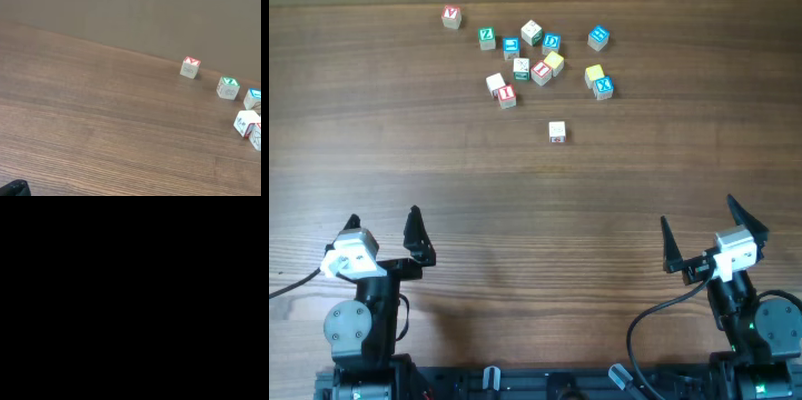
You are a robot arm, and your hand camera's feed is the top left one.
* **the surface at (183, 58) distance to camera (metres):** 0.618
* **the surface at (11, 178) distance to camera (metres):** 0.309
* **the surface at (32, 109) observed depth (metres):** 0.409
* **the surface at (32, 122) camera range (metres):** 0.386
